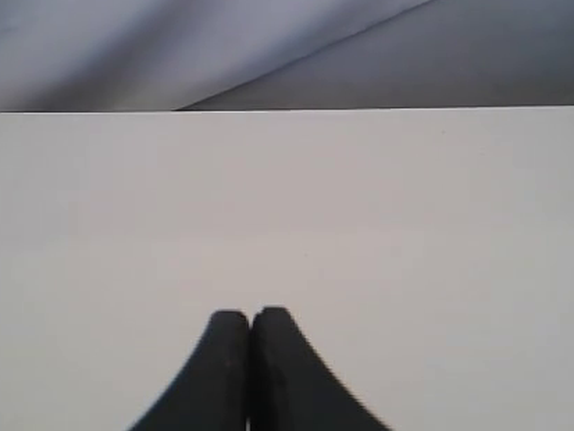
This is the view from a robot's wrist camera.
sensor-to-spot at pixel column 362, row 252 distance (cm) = 48.0
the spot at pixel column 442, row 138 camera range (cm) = 64.5
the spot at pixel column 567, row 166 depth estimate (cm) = 60.2
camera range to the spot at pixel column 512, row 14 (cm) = 94.3
